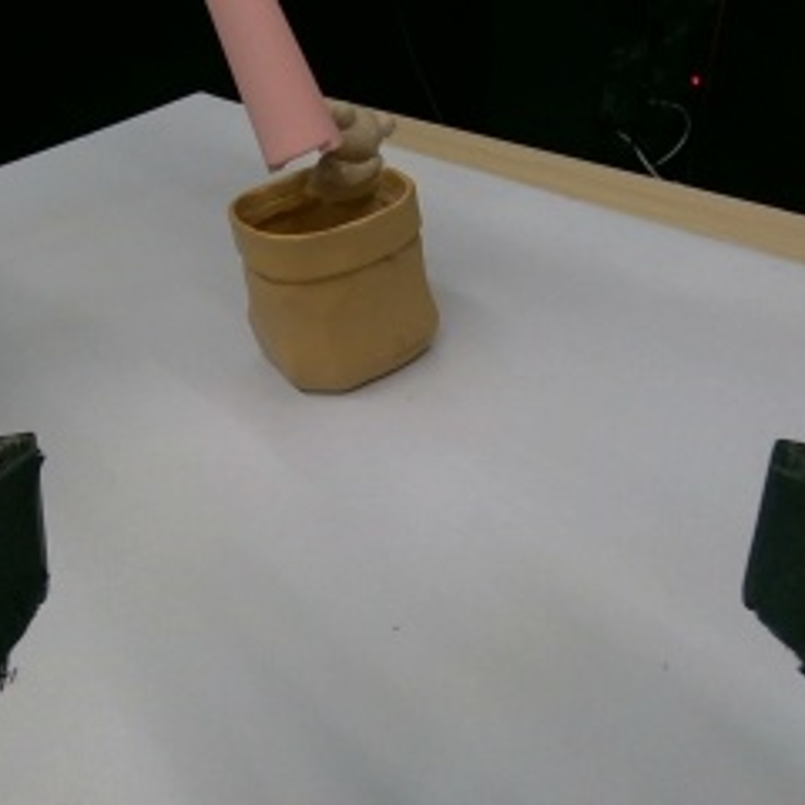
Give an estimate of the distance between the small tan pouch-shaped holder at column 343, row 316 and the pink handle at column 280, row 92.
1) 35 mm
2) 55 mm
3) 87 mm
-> 3
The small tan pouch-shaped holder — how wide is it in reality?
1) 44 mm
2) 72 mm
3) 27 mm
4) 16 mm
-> 2
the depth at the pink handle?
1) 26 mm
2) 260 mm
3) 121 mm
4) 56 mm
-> 2
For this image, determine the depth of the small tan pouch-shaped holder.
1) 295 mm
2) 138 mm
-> 1
